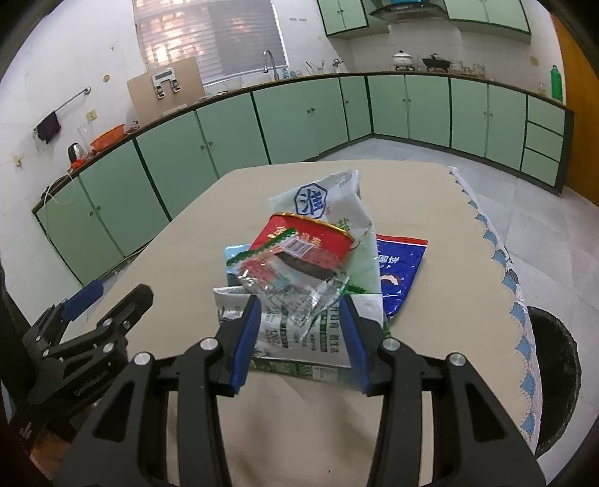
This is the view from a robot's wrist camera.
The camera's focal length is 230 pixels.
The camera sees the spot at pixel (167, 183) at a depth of 128.8 cm.
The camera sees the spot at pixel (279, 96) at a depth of 148.0 cm.
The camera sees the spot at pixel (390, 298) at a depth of 18.9 cm.
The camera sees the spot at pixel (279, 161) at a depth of 174.9 cm.
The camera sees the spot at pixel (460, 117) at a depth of 139.4 cm.
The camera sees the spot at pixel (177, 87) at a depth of 116.9 cm.
